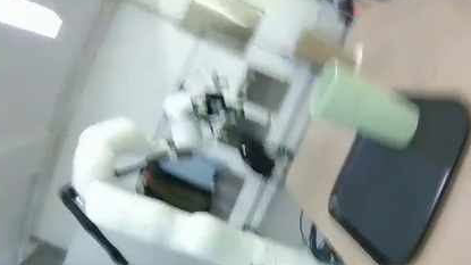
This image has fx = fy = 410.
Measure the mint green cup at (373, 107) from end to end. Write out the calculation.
Physical size ≈ 17.4 cm
Opposite edges: (315, 85), (417, 124)
Apparent size = √((417 - 315)² + (124 - 85)²) = 109 px
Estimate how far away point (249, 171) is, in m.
4.48
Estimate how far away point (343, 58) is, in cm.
98.8
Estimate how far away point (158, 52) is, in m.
4.21
